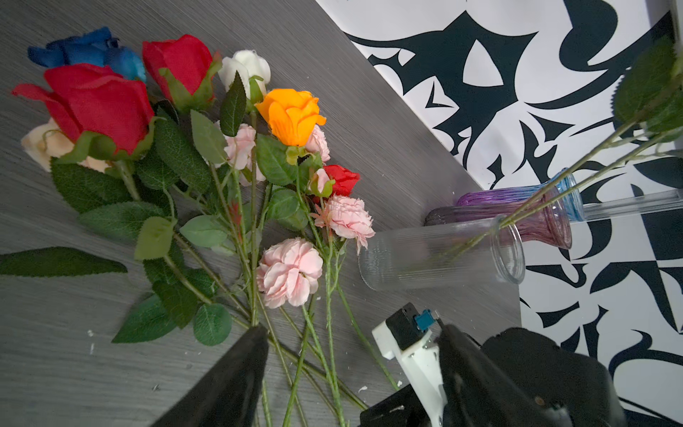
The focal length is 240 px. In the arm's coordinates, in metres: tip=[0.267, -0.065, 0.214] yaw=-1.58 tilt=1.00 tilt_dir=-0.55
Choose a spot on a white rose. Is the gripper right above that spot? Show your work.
White rose: pixel (245, 63)
Spot straight below the gripper: (229, 315)
Gap right in the image: about -0.029 m (measured in the arm's xy plane; from this camera angle, the point appears right of the landing spot)
Gap up in the image: about 0.235 m
Image right, in the arm's axes = (cos(yaw), sin(yaw)) = (cos(-1.58), sin(-1.58)) = (-0.009, -1.000)
Image up, in the arm's axes = (-sin(yaw), cos(yaw)) = (1.000, -0.009)
Move = gap right * image right + gap up * image up = -0.029 * (-0.009, -1.000) + 0.235 * (1.000, -0.009) = (0.235, 0.027) m
New position = tip + move = (0.267, -0.065) + (0.235, 0.027) = (0.502, -0.038) m
Distance to move = sqrt(0.235^2 + 0.027^2) = 0.237 m
Lined up (within 0.02 m)? 0.237 >= 0.02, so no
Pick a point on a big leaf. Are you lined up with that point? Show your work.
Big leaf: pixel (148, 323)
Spot straight below the gripper: (229, 315)
Gap right in the image: about -0.059 m
Gap up in the image: about -0.004 m
Image right, in the arm's axes = (cos(yaw), sin(yaw)) = (cos(-1.58), sin(-1.58)) = (-0.009, -1.000)
Image up, in the arm's axes = (-sin(yaw), cos(yaw)) = (1.000, -0.009)
Move = gap right * image right + gap up * image up = -0.059 * (-0.009, -1.000) + (-0.004) * (1.000, -0.009) = (-0.003, 0.059) m
New position = tip + move = (0.267, -0.065) + (-0.003, 0.059) = (0.264, -0.006) m
Distance to move = sqrt((-0.003)^2 + 0.059^2) = 0.059 m
Lined up (within 0.02 m)? 0.059 >= 0.02, so no
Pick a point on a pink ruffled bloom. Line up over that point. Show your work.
Pink ruffled bloom: pixel (290, 269)
Spot straight below the gripper: (229, 315)
Gap right in the image: about 0.049 m
Gap up in the image: about 0.040 m
Image right, in the arm's axes = (cos(yaw), sin(yaw)) = (cos(-1.58), sin(-1.58)) = (-0.009, -1.000)
Image up, in the arm's axes = (-sin(yaw), cos(yaw)) = (1.000, -0.009)
Move = gap right * image right + gap up * image up = 0.049 * (-0.009, -1.000) + 0.040 * (1.000, -0.009) = (0.040, -0.049) m
New position = tip + move = (0.267, -0.065) + (0.040, -0.049) = (0.307, -0.114) m
Distance to move = sqrt(0.040^2 + (-0.049)^2) = 0.063 m
Lined up before the move (within 0.02 m)? 0.063 >= 0.02, so no
